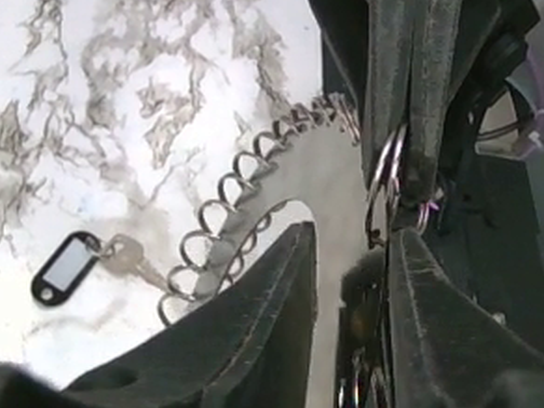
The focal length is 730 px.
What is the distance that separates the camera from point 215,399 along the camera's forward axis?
66 mm

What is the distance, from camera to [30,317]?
1.391 feet

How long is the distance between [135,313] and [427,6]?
336 mm

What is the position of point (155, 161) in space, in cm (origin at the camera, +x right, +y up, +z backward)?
(-7.4, 2.9, -49.2)

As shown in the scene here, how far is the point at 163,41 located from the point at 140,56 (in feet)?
0.076

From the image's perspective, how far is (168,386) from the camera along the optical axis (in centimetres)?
7.4

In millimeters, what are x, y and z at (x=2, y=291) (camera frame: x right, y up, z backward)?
(-145, -47, -428)

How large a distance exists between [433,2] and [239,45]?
439 mm

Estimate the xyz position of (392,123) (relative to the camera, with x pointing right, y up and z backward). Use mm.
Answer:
(23, 15, -137)

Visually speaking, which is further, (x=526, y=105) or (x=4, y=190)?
(x=526, y=105)

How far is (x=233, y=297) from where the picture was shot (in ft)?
0.349

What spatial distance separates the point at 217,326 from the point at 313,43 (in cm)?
50.7

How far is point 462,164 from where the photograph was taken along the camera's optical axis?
0.529m

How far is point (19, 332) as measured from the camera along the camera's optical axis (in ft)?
1.374

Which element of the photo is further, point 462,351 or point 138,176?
point 138,176

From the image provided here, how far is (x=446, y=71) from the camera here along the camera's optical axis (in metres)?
0.134

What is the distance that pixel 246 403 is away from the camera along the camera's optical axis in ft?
0.239

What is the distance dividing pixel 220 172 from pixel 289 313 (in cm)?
39.8

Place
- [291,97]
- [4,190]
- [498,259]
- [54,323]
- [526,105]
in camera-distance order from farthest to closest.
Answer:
[526,105], [291,97], [498,259], [4,190], [54,323]

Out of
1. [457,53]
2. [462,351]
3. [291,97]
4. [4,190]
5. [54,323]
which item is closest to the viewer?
[462,351]

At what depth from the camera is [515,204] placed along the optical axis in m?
0.534

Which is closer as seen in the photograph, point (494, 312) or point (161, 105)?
point (494, 312)

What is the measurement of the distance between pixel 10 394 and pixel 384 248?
4.32 inches
